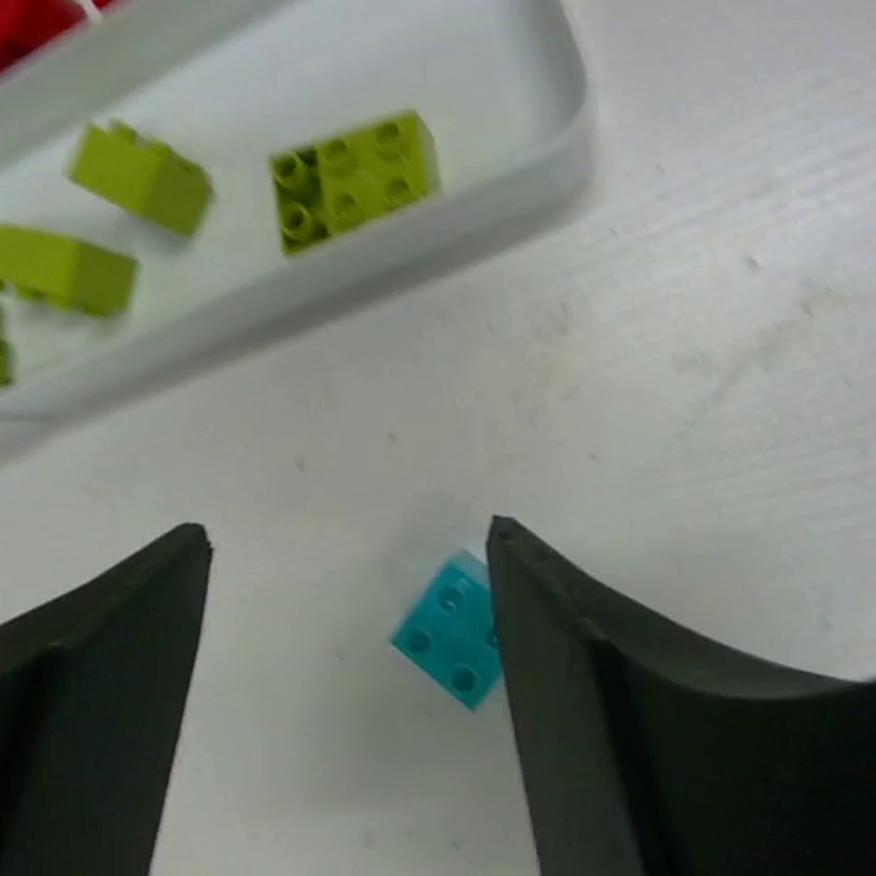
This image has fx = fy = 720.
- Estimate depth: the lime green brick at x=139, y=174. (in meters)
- Roughly 0.219 meters from the viewpoint.
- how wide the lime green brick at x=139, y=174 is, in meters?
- It's about 0.023 meters across.
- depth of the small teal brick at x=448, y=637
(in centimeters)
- Somewhere near 20.2 centimeters.
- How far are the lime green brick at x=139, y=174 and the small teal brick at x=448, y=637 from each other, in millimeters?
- roughly 166 millimeters
